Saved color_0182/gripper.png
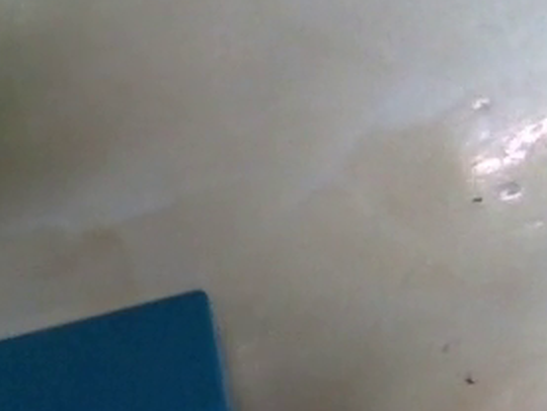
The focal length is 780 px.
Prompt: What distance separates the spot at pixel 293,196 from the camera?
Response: Roughly 3.1 inches.

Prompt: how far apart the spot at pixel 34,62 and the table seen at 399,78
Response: About 1.3 inches apart.

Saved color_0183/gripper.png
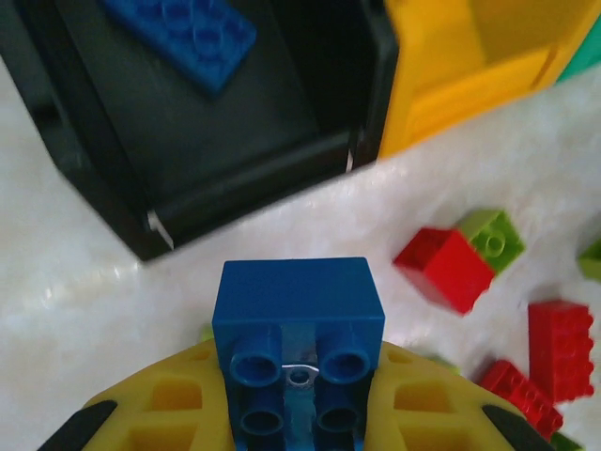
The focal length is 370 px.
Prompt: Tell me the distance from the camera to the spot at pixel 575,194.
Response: It's about 10.3 inches away.

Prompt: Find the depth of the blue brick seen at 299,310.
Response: Looks like 2.7 inches.

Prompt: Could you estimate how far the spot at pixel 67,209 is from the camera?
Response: It's roughly 6.9 inches from the lens.

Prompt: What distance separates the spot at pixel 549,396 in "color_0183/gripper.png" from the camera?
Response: Estimated at 9.7 inches.

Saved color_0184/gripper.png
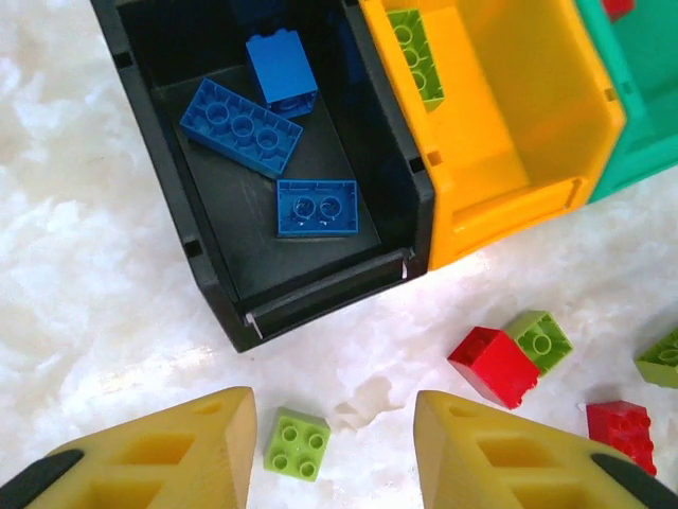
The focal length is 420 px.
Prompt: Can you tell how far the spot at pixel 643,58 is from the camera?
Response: Somewhere near 12.2 inches.

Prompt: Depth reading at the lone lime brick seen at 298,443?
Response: 9.4 inches.

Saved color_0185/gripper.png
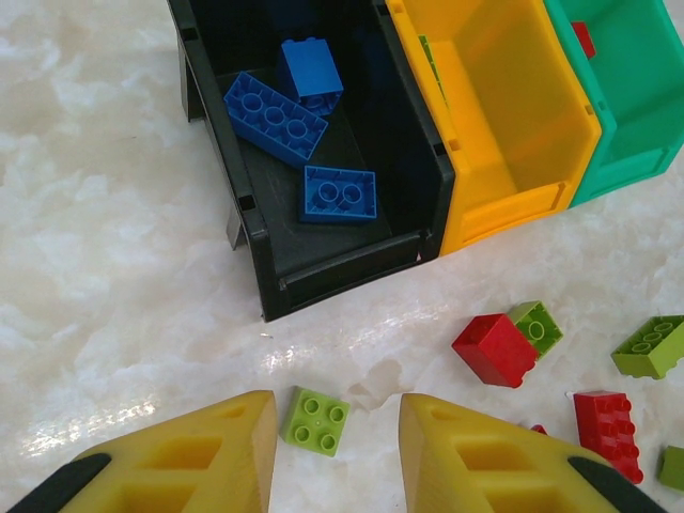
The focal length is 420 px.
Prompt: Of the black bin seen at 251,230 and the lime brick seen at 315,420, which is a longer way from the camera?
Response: The lime brick lies farther out.

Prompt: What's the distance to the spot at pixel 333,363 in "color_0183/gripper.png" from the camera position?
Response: Maybe 2.8 inches.

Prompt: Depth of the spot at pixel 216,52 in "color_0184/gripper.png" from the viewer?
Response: Looks like 9.7 inches.

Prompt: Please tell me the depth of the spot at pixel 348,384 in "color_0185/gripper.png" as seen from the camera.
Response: The depth is 10.8 inches.

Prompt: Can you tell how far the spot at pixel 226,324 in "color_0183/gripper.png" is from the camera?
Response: Depth: 2.6 inches.

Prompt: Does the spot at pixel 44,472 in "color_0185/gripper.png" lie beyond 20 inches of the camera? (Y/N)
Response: N

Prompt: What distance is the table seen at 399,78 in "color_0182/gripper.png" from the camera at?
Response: Maybe 2.9 inches.

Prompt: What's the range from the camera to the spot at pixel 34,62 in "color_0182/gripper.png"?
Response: Roughly 2.6 inches from the viewpoint.

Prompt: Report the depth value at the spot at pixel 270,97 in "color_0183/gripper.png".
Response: About 7.7 inches from the camera.

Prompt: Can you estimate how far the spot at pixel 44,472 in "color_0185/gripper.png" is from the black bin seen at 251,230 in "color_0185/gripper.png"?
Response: 6.7 inches or so.

